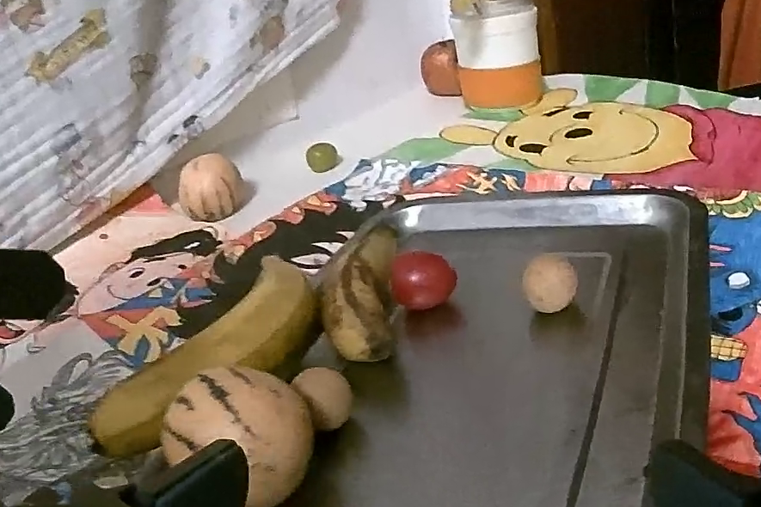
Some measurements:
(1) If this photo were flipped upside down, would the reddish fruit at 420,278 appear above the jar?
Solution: yes
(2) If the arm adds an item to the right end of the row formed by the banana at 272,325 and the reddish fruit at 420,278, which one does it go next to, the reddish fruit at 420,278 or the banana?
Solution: the reddish fruit
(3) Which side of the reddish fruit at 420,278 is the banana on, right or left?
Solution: left
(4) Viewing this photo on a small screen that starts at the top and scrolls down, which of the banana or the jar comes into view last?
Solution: the banana
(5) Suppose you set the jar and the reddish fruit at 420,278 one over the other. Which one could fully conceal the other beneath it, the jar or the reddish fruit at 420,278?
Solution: the jar
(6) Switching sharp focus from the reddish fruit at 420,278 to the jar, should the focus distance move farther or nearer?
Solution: farther
